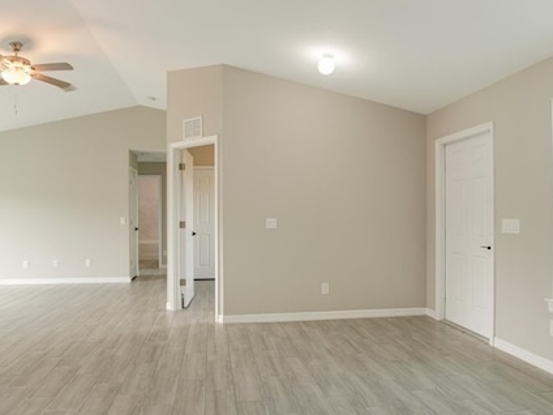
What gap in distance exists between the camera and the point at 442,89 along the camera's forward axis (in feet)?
13.0

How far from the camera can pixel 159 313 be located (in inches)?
182

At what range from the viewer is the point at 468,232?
4.02 metres

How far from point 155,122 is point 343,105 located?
13.2ft

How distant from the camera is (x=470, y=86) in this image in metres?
3.80

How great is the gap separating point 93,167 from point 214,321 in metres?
4.31

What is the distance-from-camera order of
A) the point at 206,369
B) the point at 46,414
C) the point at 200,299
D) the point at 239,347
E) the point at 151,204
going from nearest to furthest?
the point at 46,414 → the point at 206,369 → the point at 239,347 → the point at 200,299 → the point at 151,204

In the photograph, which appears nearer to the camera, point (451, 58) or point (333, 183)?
point (451, 58)

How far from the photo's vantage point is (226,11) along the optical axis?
320 cm

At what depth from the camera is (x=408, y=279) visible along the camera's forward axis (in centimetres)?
464

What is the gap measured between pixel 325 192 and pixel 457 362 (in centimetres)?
226

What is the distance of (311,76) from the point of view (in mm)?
4281

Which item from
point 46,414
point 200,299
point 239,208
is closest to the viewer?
point 46,414

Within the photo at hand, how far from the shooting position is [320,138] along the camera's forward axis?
4524 mm

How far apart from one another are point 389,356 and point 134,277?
5.57 m

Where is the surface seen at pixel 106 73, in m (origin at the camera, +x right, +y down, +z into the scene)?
(-2.42, -1.89, 5.21)

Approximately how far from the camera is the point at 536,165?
3116mm

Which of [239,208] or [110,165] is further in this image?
[110,165]

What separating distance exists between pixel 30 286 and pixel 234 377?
5.44 m

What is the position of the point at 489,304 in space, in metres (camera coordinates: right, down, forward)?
(2.08, 0.96, 3.61)

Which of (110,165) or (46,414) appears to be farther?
(110,165)

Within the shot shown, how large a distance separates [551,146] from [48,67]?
4.50m

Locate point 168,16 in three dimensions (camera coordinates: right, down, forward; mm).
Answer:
(-1002, -1759, 3449)
